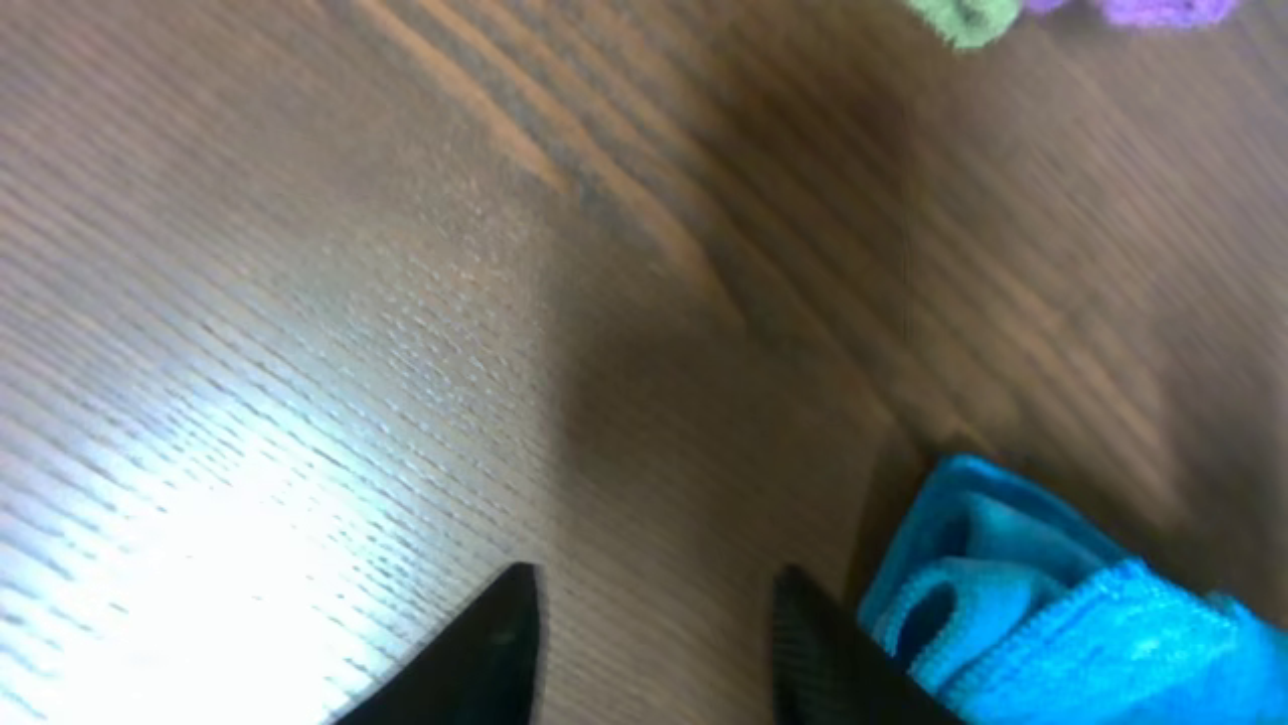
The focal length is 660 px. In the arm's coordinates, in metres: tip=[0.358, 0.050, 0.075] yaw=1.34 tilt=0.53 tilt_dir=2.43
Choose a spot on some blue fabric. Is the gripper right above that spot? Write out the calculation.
Blue fabric: at (1027, 617)
Going straight down, the gripper lands at: (563, 490)
Gap right in the picture ≈ 0.106 m
Gap up in the picture ≈ -0.026 m
Picture right, in the arm's axes = (cos(yaw), sin(yaw)) = (cos(1.34), sin(1.34)) = (0.229, 0.973)
Picture up, in the arm's axes = (-sin(yaw), cos(yaw)) = (-0.973, 0.229)
Move = gap right × picture right + gap up × picture up = 0.106 × (0.229, 0.973) + (-0.026) × (-0.973, 0.229) = (0.050, 0.097) m
New position = tip + move = (0.358, 0.050) + (0.050, 0.097) = (0.408, 0.147) m
Length of the move = √(0.050² + 0.097²) = 0.109 m
Lined up (within 0.02 m)? 0.109 ≥ 0.02, so no
